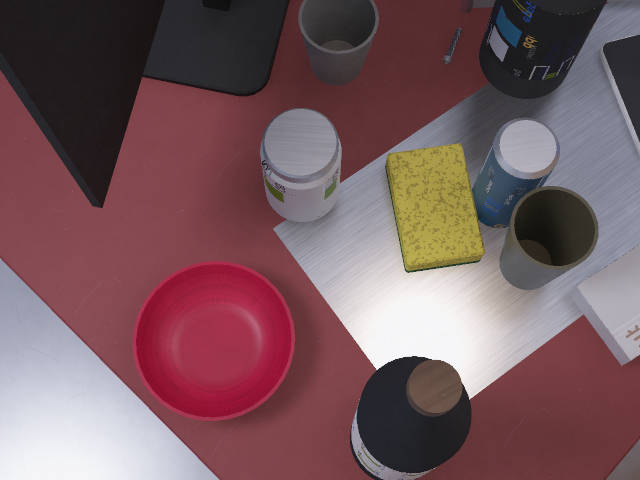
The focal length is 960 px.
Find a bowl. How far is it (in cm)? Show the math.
Position in the image: (213, 340)
Edge pixels: (156, 398), (270, 283)
Size in the image = √((270 − 156)² + (398 − 283)²) = 162 px
Actual size ≈ 13.7 cm
Distance = focal length × actual size / size in the image = 960 × 13.7 / 162 = 81.2 cm
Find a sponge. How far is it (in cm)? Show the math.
Position in the image: (434, 208)
Edge pixels: (423, 148), (446, 266)
Size in the image = √((446 − 423)² + (266 − 148)²) = 120 px
Actual size ≈ 11.1 cm
Distance = focal length × actual size / size in the image = 960 × 11.1 / 120 = 88.8 cm
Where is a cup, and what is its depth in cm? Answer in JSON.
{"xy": [338, 34], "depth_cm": 92.2}
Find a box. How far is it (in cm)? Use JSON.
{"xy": [614, 304], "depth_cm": 82.9}
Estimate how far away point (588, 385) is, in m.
0.835
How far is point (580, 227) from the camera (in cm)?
79.3
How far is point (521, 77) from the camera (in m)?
0.878
